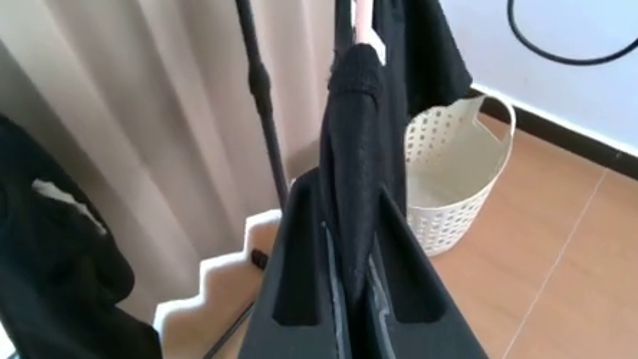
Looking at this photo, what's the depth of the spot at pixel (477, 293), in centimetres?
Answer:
133.2 centimetres
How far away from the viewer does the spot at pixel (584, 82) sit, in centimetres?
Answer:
142.3 centimetres
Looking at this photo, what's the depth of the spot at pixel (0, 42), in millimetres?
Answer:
619 millimetres
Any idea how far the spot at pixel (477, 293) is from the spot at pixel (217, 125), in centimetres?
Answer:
86.1 centimetres
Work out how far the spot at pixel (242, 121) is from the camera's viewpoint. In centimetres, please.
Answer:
115.3 centimetres
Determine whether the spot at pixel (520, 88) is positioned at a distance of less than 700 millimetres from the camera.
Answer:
no
